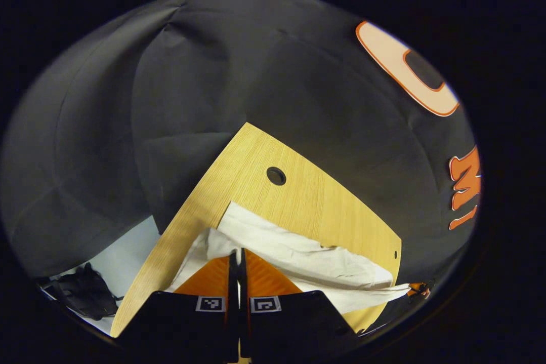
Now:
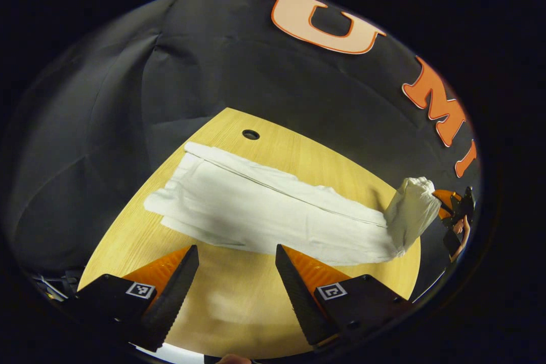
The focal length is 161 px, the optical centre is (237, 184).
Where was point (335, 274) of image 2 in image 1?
on the gripper
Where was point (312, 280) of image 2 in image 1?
on the gripper
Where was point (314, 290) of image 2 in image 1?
on the gripper
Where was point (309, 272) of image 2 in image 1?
on the gripper
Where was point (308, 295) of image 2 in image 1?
on the gripper
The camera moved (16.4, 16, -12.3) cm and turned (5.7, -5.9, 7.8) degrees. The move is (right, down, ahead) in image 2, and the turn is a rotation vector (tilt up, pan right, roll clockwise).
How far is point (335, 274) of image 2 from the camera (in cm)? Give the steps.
Same point in image 1: it moves with the camera, so can't triangulate
Depth ≈ 8.2 cm
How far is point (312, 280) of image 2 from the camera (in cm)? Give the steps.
Same point in image 1: it moves with the camera, so can't triangulate
Depth ≈ 8.0 cm
